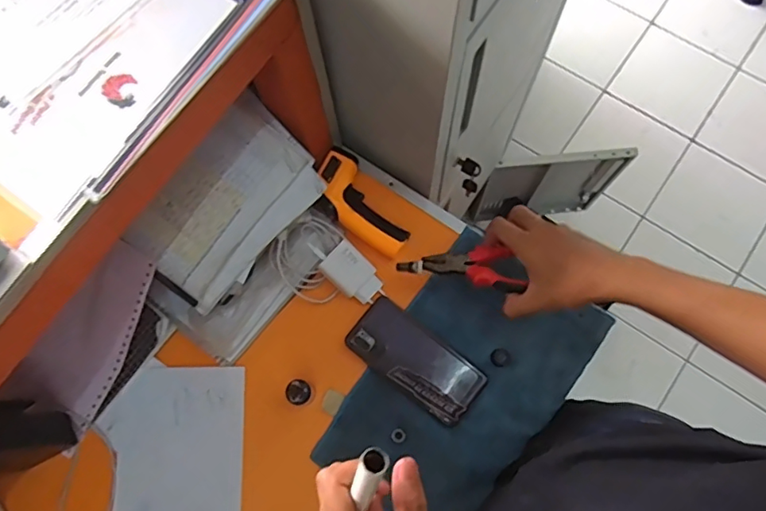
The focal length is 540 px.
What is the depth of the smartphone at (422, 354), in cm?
64.2
